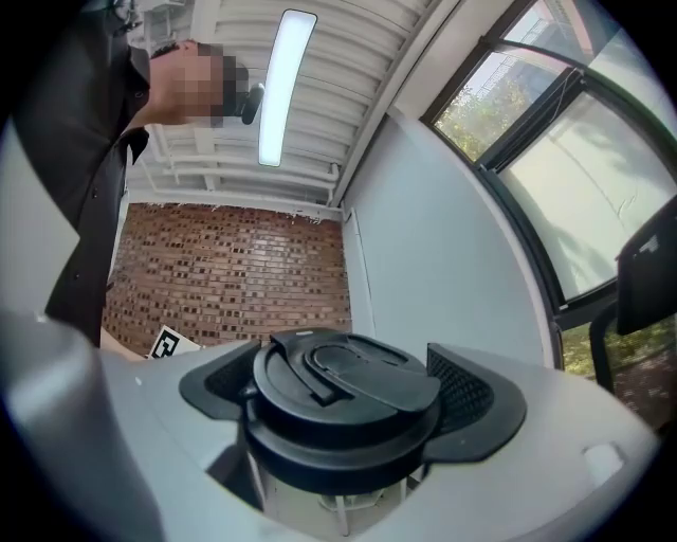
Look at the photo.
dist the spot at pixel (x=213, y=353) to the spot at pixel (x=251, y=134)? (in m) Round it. 2.0 m
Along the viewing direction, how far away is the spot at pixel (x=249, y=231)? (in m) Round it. 1.5 m
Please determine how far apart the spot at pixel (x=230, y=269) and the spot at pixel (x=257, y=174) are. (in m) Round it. 1.0 m
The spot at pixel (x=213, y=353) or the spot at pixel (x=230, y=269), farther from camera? the spot at pixel (x=230, y=269)
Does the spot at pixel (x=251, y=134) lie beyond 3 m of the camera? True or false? false
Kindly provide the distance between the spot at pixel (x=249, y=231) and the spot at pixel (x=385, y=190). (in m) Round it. 1.4 m
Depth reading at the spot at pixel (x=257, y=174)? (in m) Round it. 1.4 m
